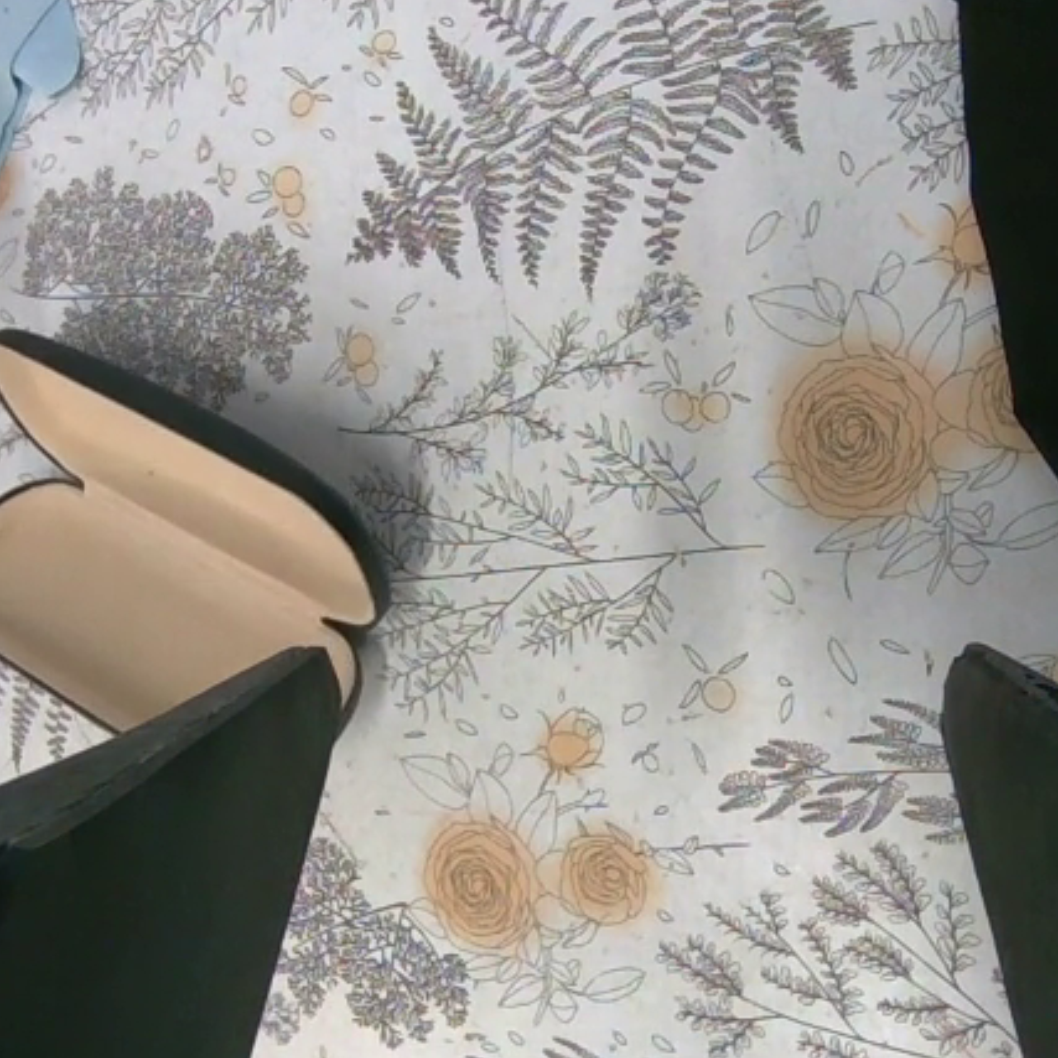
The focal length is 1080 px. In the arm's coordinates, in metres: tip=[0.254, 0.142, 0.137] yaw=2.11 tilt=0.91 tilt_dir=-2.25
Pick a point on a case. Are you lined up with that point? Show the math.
Case: pixel (159, 566)
Going straight down, the gripper lands at: (851, 587)
Error right in the image ≈ -0.219 m
Error up in the image ≈ 0.000 m
Image right, in the arm's axes = (cos(yaw), sin(yaw)) = (cos(2.11), sin(2.11)) = (-0.513, 0.858)
Image up, in the arm's axes = (-sin(yaw), cos(yaw)) = (-0.858, -0.513)
Move = error right * image right + error up * image up = -0.219 * (-0.513, 0.858) + 0.000 * (-0.858, -0.513) = (0.112, -0.188) m
Target = tip + move = (0.254, 0.142) + (0.112, -0.188) = (0.366, -0.046) m
Distance to move = sqrt(0.112^2 + (-0.188)^2) = 0.219 m
Lined up (within 0.02 m)? 0.219 >= 0.02, so no
